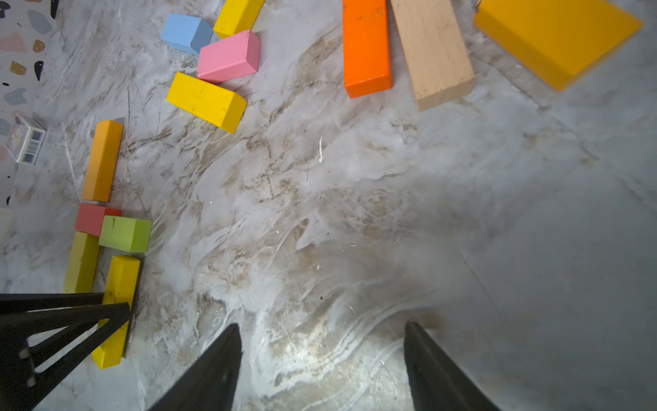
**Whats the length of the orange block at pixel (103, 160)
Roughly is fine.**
9 cm

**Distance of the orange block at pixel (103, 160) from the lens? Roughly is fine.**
27 cm

